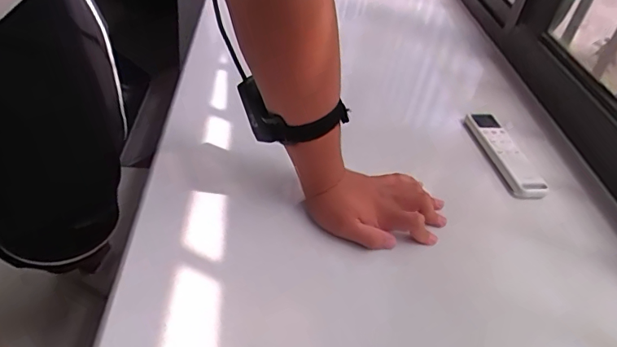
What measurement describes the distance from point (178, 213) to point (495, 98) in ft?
2.088

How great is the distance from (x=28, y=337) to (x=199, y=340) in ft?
2.212

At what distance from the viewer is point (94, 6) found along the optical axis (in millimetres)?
549

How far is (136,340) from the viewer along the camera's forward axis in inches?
15.13

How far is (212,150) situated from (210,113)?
75mm

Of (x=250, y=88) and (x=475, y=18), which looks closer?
(x=250, y=88)

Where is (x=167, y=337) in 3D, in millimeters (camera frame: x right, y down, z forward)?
(-117, 136, 390)

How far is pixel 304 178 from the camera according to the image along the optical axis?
0.502m

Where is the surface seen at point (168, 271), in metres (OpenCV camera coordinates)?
(-0.131, 0.091, 0.436)

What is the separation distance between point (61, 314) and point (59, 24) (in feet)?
2.190

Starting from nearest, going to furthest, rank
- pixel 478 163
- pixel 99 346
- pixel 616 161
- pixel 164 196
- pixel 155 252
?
pixel 99 346, pixel 155 252, pixel 164 196, pixel 616 161, pixel 478 163

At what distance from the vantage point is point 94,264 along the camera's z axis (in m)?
0.991

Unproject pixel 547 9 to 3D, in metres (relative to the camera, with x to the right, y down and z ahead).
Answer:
(0.414, -0.285, 0.813)

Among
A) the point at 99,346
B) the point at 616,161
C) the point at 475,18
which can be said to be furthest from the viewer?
the point at 475,18

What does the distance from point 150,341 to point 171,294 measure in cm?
4.6

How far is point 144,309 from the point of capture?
40.5cm

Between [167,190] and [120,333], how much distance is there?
0.178 meters

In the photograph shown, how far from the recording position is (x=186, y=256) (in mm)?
452

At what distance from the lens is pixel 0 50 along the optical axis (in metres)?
0.481

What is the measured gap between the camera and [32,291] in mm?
917

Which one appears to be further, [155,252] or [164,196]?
[164,196]

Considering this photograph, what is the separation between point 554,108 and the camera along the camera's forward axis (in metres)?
0.721
